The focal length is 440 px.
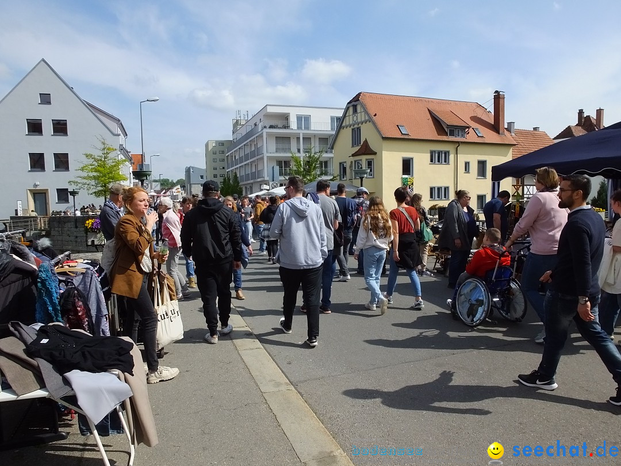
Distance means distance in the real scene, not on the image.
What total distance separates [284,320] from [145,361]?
178 centimetres

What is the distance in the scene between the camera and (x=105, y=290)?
4086 millimetres

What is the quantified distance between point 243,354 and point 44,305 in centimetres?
212

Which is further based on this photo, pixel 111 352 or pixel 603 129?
pixel 603 129

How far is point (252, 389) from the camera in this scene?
3945 mm

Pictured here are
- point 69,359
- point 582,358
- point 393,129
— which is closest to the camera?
point 69,359

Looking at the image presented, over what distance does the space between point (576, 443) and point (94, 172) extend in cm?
3216

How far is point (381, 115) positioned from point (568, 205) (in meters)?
36.6

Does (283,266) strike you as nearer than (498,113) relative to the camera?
Yes

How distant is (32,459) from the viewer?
114 inches

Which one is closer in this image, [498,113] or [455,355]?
[455,355]

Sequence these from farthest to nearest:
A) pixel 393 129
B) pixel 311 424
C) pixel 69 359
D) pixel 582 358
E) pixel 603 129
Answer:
pixel 393 129 → pixel 603 129 → pixel 582 358 → pixel 311 424 → pixel 69 359

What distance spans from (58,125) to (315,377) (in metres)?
44.1

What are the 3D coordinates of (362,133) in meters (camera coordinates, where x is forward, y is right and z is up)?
(39.53, 4.69, 8.93)

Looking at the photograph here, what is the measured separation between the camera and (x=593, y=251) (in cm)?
347

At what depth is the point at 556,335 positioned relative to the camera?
3.60 m

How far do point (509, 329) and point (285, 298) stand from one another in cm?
282

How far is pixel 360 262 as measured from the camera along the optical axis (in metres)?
9.64

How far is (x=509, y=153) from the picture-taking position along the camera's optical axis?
4222cm

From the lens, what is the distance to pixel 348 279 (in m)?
8.98

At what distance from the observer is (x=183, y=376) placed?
167 inches

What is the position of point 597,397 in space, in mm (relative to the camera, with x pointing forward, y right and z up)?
(3615, 2361, -1352)

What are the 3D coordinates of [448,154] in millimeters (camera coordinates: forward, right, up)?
(39719, 12513, 7102)
